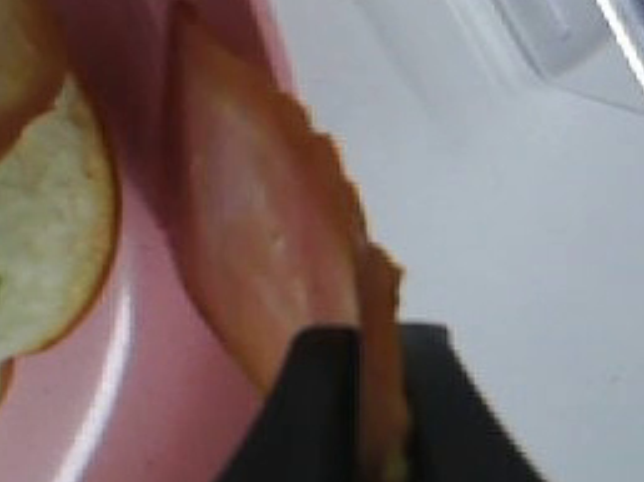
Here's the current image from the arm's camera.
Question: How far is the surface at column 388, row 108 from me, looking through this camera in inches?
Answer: 9.5 inches

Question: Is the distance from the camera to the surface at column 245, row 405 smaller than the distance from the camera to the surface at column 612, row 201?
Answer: yes

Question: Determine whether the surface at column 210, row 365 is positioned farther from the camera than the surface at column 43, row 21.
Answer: yes

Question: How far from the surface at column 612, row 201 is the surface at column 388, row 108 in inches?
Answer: 2.4 inches

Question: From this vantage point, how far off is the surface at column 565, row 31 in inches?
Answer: 10.0 inches

